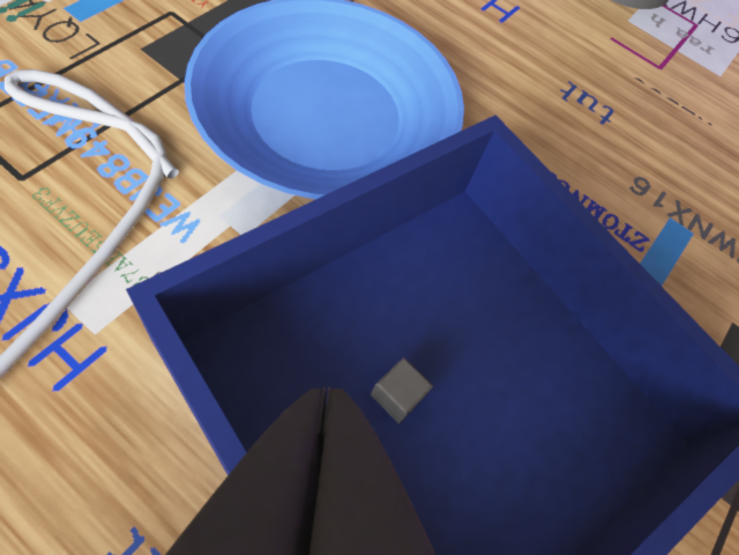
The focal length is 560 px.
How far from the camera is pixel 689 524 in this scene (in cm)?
18.5

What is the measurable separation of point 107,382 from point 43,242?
0.075 m

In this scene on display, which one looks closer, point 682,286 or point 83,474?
point 83,474

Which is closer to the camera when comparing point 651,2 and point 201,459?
point 201,459

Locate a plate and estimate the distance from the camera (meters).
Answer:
(319, 93), 0.316 meters

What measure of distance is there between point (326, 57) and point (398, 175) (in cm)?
13.1

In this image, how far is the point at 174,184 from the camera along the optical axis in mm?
278

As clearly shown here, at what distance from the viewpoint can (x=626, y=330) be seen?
248 millimetres

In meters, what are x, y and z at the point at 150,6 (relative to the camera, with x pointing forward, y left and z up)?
(0.335, 0.130, 0.161)

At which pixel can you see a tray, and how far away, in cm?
(502, 339), 26.0 cm

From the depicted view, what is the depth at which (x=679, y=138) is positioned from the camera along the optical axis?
34.8 centimetres

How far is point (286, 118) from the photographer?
30.3cm

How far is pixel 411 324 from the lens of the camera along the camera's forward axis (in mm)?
257

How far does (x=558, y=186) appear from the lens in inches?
9.75

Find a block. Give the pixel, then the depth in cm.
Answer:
[401,390], 22.4 cm

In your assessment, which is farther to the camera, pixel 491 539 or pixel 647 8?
pixel 647 8

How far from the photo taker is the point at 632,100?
358 mm

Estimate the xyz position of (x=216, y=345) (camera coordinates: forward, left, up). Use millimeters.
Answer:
(239, 65, -29)

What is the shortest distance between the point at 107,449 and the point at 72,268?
8.3cm

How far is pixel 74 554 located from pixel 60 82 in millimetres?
226
